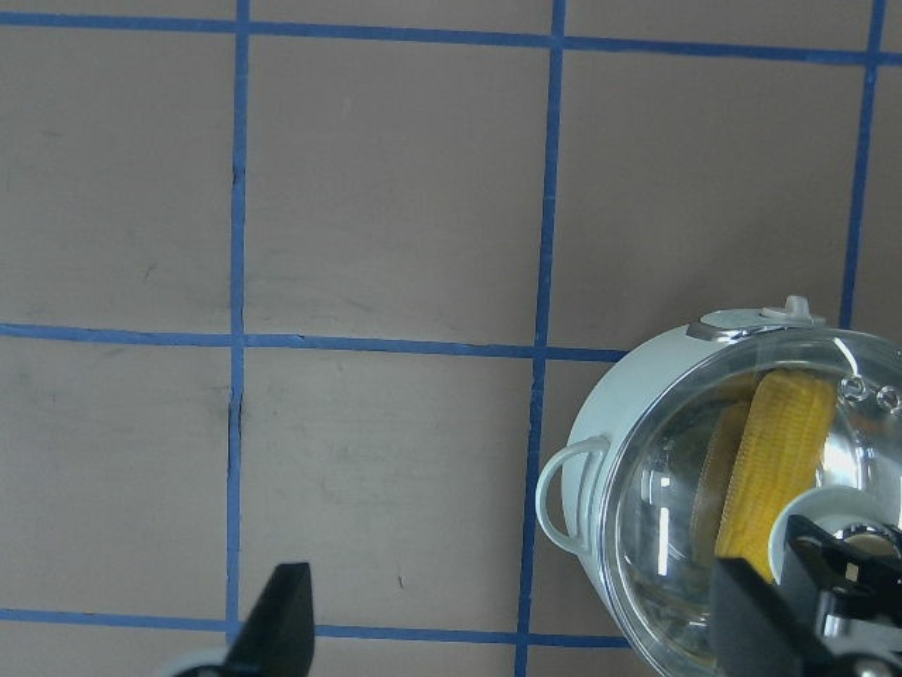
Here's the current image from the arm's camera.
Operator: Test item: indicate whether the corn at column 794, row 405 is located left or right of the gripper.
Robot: right
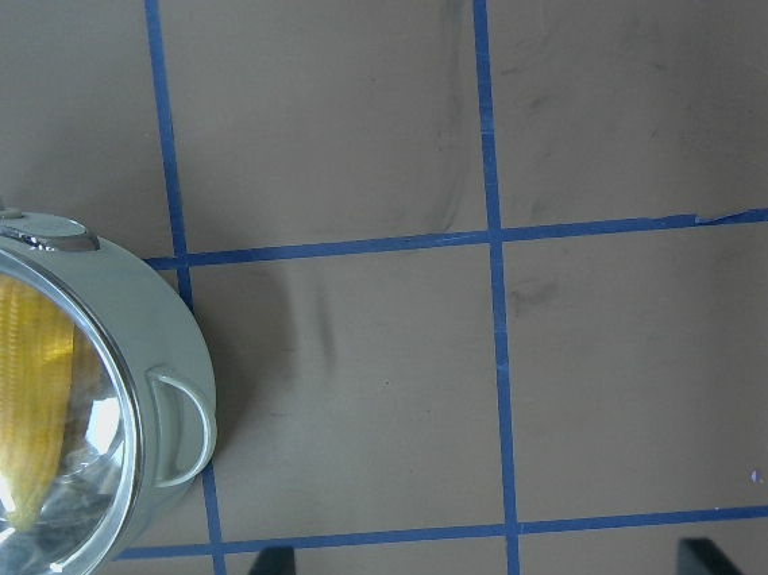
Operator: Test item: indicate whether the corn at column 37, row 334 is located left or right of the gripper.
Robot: left
